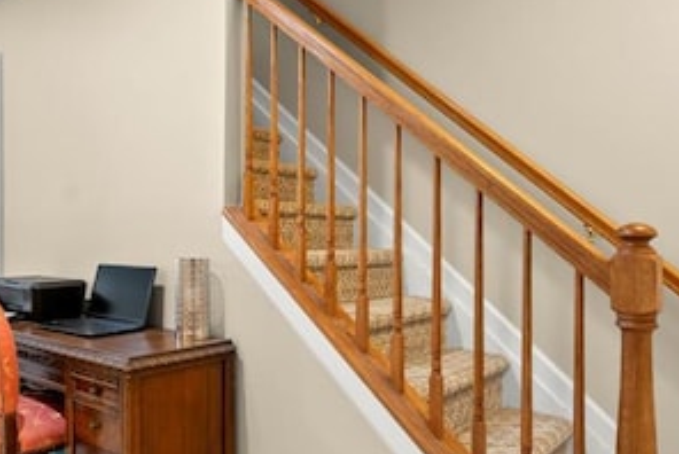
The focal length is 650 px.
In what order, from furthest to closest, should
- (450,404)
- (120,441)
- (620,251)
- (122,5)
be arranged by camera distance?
(122,5) > (450,404) > (120,441) > (620,251)

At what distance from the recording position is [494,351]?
8.80ft

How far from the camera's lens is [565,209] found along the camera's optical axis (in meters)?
2.55

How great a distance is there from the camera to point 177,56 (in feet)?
7.83

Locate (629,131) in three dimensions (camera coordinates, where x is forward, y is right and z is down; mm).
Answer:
(2486, 951, -323)

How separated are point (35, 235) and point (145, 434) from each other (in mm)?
1568

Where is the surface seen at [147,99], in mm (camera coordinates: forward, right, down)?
(2483, -763, -504)

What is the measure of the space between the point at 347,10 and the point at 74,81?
1311 millimetres

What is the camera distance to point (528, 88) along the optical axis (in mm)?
2667

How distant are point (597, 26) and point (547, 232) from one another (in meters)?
1.24

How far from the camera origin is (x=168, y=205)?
242cm

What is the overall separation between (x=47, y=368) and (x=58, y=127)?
1.26 meters

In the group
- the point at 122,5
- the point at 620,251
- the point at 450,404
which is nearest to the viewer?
the point at 620,251

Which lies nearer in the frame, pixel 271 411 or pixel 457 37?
pixel 271 411

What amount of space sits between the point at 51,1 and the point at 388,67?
63.8 inches

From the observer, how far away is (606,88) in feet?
8.30

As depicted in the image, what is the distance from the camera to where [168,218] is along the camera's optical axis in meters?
2.42

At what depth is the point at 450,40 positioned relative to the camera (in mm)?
2844

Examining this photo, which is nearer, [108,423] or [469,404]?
[108,423]

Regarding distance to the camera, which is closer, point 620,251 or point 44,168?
point 620,251

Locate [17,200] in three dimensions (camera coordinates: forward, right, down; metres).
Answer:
(3.10, -1.66, -0.14)

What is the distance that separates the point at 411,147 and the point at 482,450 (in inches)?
57.3

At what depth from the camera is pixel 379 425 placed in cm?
187
